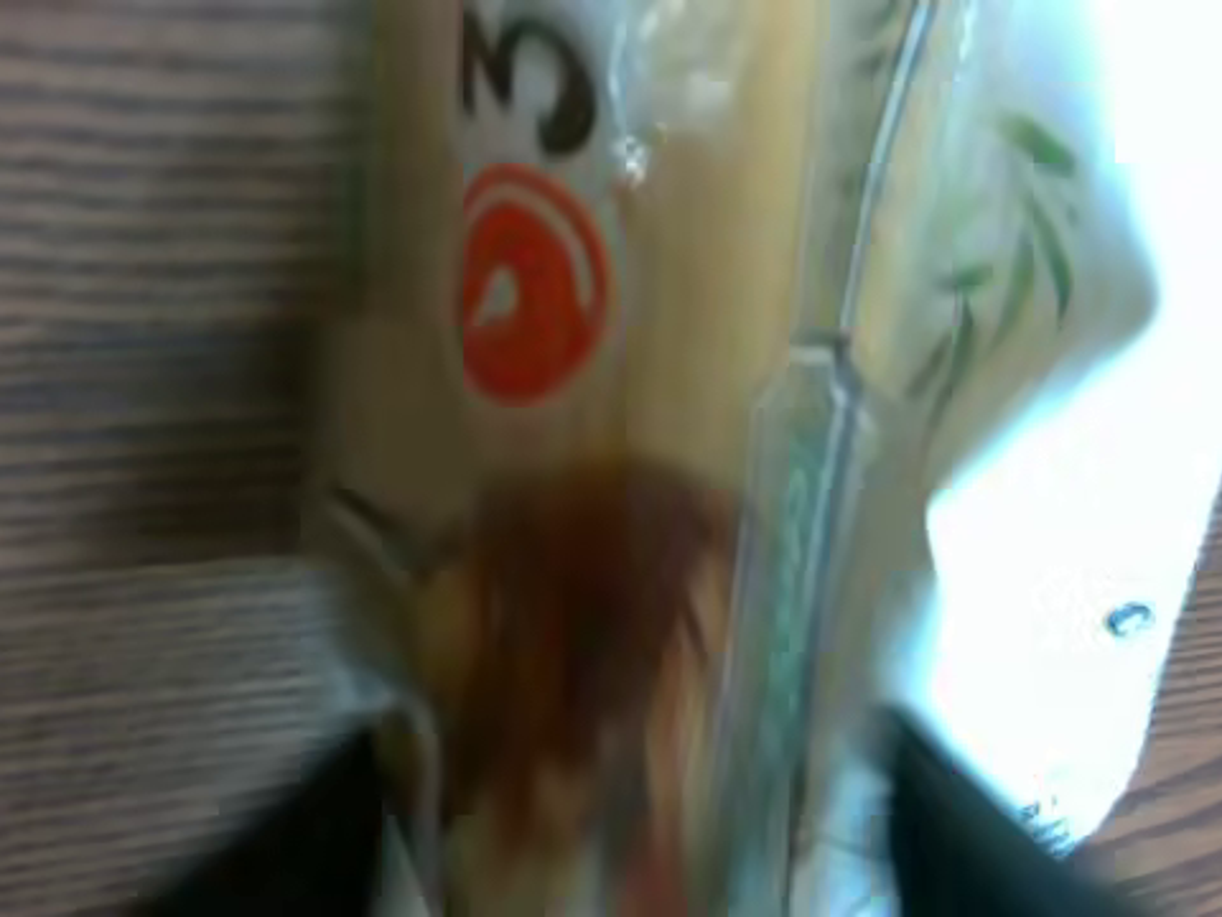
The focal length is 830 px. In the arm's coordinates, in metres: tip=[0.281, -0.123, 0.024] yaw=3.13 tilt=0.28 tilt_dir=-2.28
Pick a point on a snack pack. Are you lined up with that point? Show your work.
Snack pack: pixel (754, 329)
Where the gripper would land: (584, 625)
Error right in the picture ≈ 0.010 m
Error up in the picture ≈ 0.049 m
Picture right, in the arm's axes = (cos(yaw), sin(yaw)) = (cos(3.13), sin(3.13)) = (-1.000, 0.012)
Picture up, in the arm's axes = (-sin(yaw), cos(yaw)) = (-0.012, -1.000)
Move = error right × picture right + error up × picture up = 0.010 × (-1.000, 0.012) + 0.049 × (-0.012, -1.000) = (-0.011, -0.049) m
Goal = tip + move = (0.281, -0.123) + (-0.011, -0.049) = (0.270, -0.172) m
Length of the move = √((-0.011)² + (-0.049)²) = 0.050 m
Lined up (within 0.02 m)? 0.050 ≥ 0.02, so no
